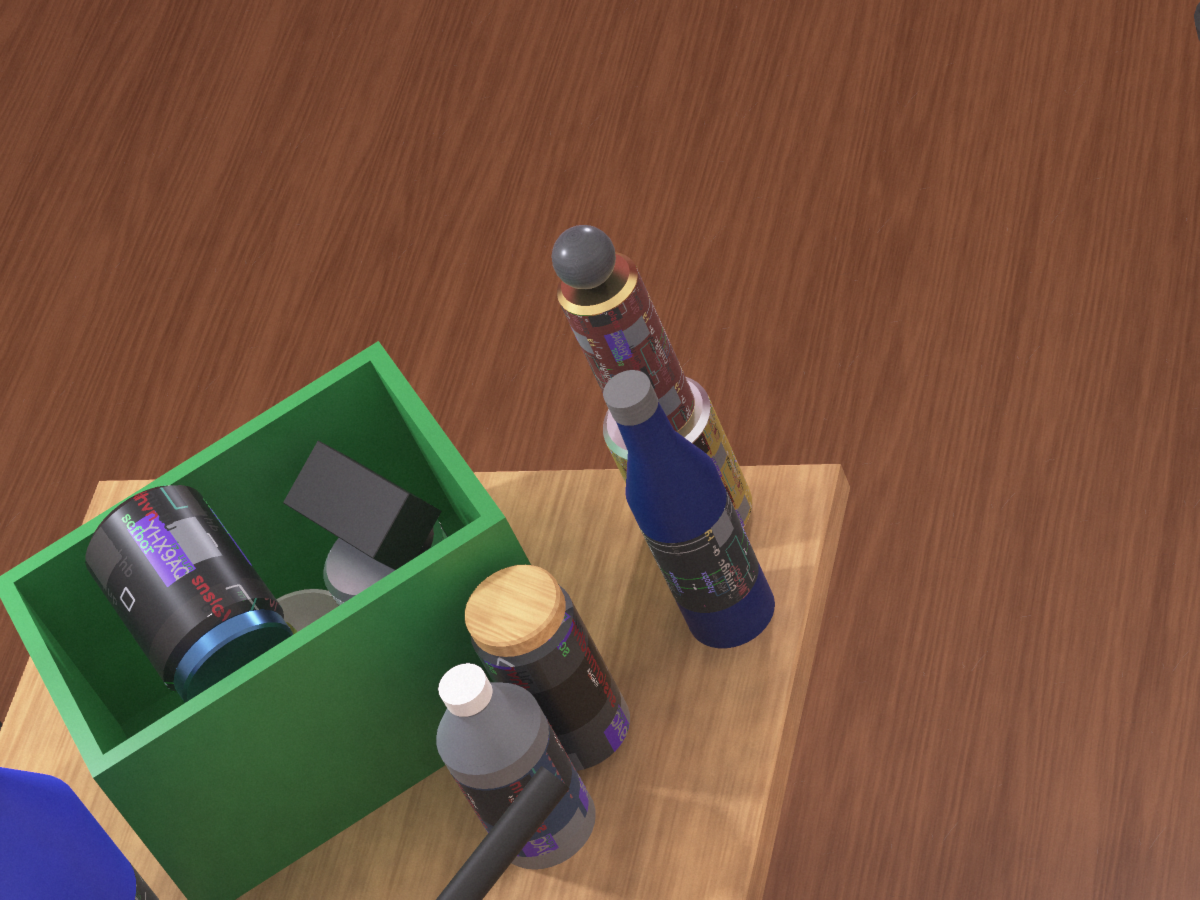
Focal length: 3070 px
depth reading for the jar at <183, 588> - 192 cm
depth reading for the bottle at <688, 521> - 192 cm
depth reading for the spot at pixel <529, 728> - 187 cm
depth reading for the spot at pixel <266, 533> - 209 cm
